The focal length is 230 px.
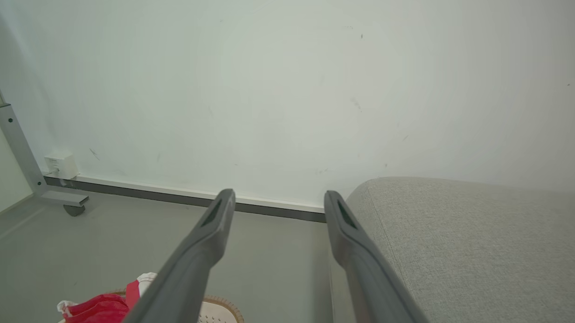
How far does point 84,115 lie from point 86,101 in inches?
2.15

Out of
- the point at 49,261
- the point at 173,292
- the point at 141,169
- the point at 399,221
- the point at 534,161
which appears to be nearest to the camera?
the point at 173,292

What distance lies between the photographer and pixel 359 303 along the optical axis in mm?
66

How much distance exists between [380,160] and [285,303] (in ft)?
1.607

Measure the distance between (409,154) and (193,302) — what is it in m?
0.740

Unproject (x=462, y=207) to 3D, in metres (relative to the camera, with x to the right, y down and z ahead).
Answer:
(0.273, 0.071, 0.350)

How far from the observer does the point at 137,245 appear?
66.7 centimetres

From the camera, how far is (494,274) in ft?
0.777

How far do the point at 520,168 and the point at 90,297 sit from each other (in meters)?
1.232

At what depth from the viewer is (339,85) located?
0.635 m

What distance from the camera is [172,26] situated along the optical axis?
2.031 ft

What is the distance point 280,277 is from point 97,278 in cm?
48.7

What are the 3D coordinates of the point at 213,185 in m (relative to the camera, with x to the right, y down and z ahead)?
(-0.268, 0.085, 0.812)

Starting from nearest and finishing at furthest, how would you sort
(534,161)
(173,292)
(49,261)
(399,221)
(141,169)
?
(173,292) < (399,221) < (49,261) < (534,161) < (141,169)

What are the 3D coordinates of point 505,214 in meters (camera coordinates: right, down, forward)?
(0.325, 0.078, 0.327)

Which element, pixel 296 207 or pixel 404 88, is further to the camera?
pixel 296 207

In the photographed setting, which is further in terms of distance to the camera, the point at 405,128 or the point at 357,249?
the point at 405,128

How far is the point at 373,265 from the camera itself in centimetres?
6.9

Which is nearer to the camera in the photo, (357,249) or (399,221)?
(357,249)

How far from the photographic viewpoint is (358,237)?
79 millimetres

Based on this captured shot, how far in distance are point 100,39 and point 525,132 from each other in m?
1.227

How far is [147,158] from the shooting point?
79.7 centimetres

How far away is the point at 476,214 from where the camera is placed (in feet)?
1.087
